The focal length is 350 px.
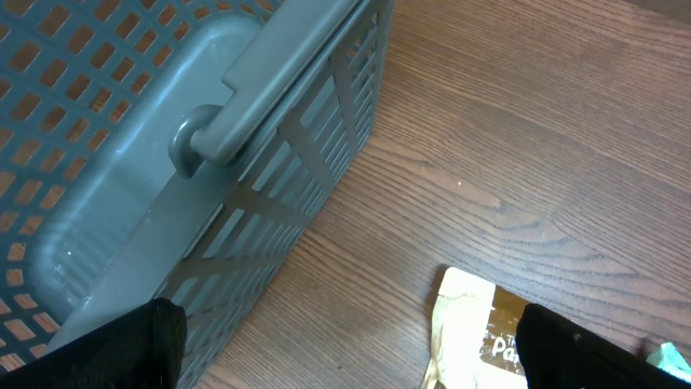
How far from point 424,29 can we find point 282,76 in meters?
0.337

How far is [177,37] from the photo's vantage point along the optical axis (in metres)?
0.371

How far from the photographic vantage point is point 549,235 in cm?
33.5

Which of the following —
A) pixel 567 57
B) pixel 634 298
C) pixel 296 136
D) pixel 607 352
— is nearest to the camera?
pixel 607 352

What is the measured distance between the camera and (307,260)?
0.359m

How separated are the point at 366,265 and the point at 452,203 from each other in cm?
10.6

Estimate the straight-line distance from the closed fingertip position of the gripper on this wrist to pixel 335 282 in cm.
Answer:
26.2

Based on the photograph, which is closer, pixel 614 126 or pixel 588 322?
pixel 588 322

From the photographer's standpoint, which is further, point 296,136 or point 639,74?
point 639,74

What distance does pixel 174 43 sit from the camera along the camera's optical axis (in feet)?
1.226

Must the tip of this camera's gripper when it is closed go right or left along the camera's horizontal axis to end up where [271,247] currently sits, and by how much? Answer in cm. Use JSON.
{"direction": "left", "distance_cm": 5.4}

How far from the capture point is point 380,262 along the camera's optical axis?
35.0 centimetres

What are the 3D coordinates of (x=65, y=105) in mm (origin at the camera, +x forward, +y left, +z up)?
(309, 251, 80)

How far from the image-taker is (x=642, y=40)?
360 mm

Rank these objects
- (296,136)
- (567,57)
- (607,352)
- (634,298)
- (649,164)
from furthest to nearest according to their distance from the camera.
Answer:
1. (567,57)
2. (649,164)
3. (634,298)
4. (296,136)
5. (607,352)

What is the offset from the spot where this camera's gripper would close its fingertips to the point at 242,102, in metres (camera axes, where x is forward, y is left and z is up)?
(0.015, 0.032, 0.063)

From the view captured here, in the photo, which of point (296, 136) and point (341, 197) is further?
point (341, 197)

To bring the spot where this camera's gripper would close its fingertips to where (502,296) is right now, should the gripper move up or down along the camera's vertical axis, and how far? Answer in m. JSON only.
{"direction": "down", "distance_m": 0.054}

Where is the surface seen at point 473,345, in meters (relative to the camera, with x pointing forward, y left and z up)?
(0.288, -0.105, -0.124)

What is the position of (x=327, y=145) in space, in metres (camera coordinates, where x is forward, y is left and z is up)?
(0.225, 0.012, 0.032)

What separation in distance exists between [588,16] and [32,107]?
21.27 inches

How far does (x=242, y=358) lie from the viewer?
1.143 feet

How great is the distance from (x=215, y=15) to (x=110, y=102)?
0.146 meters

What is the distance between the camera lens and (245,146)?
0.121m

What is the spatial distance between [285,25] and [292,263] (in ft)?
0.911

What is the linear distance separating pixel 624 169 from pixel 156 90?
19.35 inches

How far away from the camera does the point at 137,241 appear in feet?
0.382
